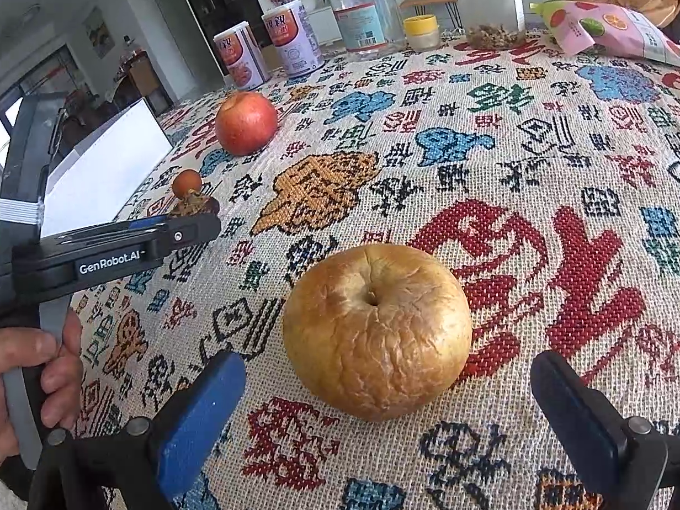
> If I push the snack bag at pixel (x=613, y=30) from its left side, will it move toward the centre or away from the centre of the photo?
Away from the centre
> Hit the snack bag at pixel (x=613, y=30) from its left side, as seen in the image: would it move toward the picture's middle?
No
